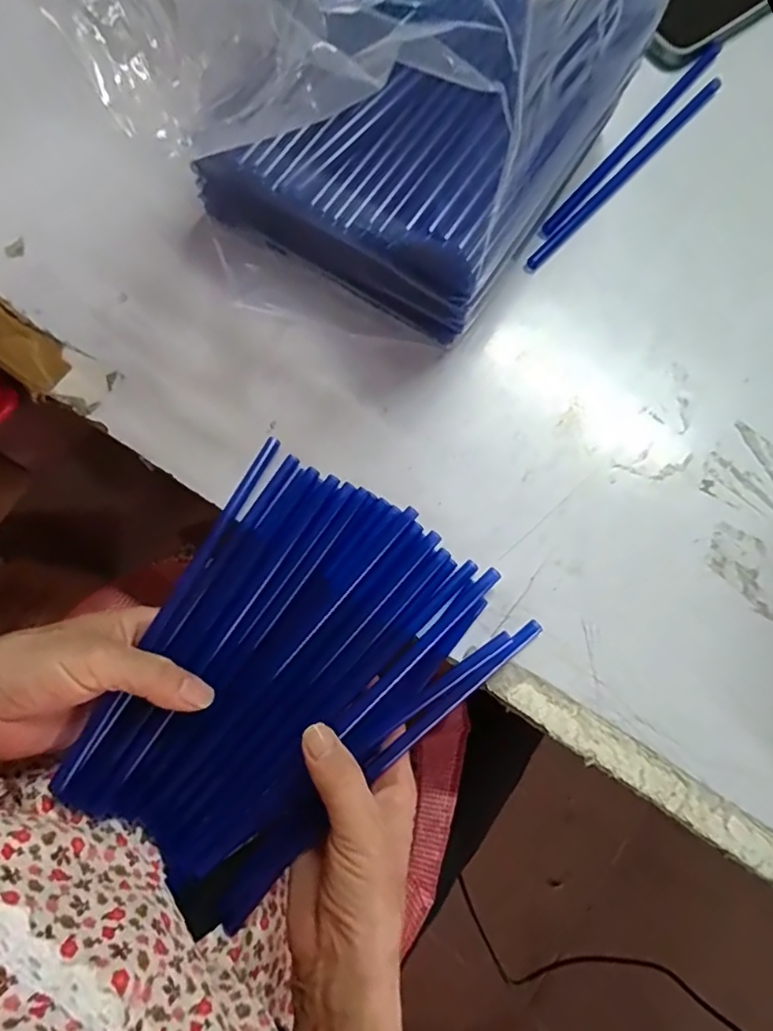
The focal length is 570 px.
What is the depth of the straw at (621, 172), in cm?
41.7
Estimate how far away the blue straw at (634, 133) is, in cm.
42.1
